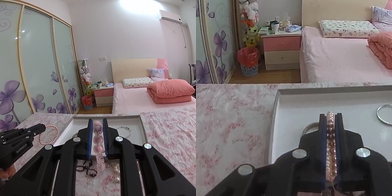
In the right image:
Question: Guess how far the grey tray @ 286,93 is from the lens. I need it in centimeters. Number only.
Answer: 38.5

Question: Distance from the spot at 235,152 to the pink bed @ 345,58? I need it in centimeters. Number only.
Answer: 120.1

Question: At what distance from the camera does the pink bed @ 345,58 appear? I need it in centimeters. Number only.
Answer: 130.2

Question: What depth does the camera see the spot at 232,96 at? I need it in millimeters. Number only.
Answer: 427

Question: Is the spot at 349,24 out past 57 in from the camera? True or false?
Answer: True

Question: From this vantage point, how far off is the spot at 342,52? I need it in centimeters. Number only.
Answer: 140.7

